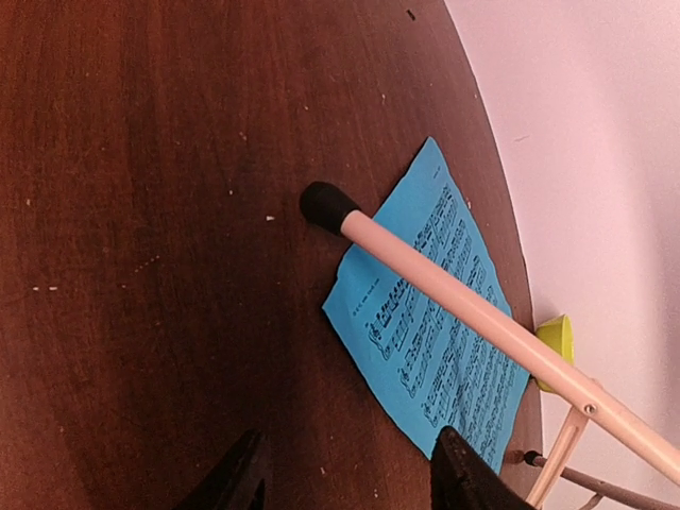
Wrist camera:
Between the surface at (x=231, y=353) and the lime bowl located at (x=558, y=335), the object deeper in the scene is the lime bowl located at (x=558, y=335).
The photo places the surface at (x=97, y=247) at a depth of 10.0 centimeters.
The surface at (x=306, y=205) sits 16.6 centimeters from the camera.
